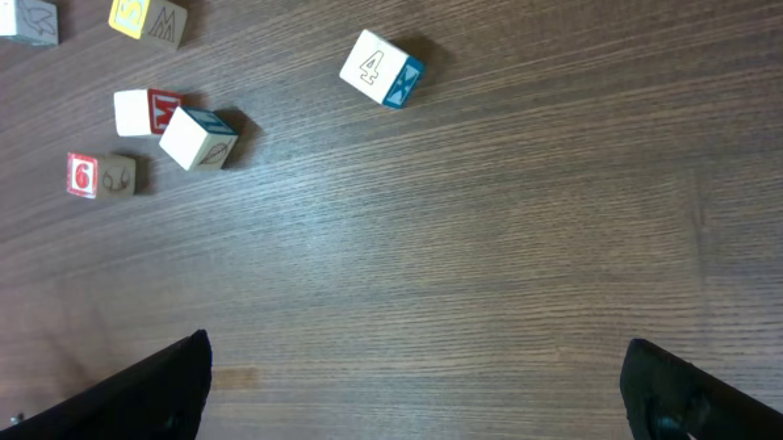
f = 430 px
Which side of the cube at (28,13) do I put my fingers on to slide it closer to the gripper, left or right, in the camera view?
left
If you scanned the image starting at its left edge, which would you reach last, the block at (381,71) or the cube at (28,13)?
the block
